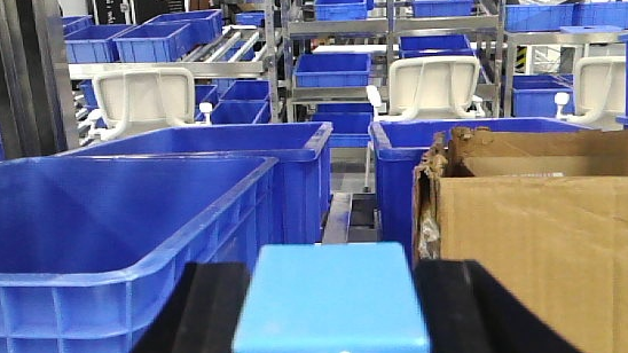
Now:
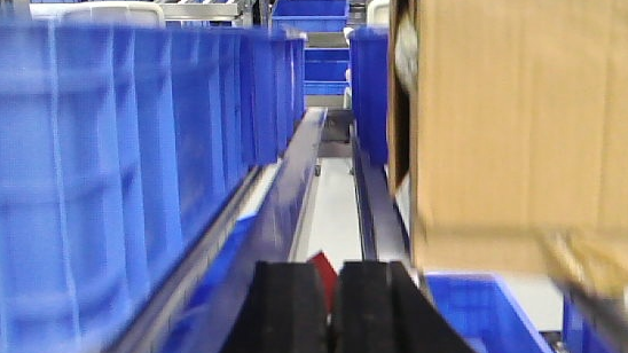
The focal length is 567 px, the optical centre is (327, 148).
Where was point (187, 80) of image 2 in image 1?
[228, 241]
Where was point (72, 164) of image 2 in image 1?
out of view
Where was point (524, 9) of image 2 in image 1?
[535, 214]
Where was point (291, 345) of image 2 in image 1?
on the gripper
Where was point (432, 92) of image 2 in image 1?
hidden
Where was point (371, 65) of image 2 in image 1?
[395, 178]
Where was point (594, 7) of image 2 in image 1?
[599, 214]
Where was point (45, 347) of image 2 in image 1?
out of view
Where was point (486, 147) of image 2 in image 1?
hidden
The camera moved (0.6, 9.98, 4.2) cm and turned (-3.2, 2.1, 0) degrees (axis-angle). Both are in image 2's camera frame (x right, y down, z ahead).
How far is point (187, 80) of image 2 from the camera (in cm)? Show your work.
In image 1: (228, 241)
Lens distortion: small
With the camera's turn undone = (228, 241) rotated by (3.2, -2.1, 0) degrees = (207, 209)
Parallax in y = 209 - 80 = 129 px
Pixels from centre = 209 - 148 = 61 px
Depth = (focal length * move down - pixels from centre * move ahead) / parallax = (567 * 9.98 - 61 * 4.2) / 129 = (5658.66 - 256.2) / 129 = 5402.46 / 129 = 41.9 cm
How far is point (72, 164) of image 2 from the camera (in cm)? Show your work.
In image 1: out of view, so can't triangulate
Estimated depth ~ 26.5 cm
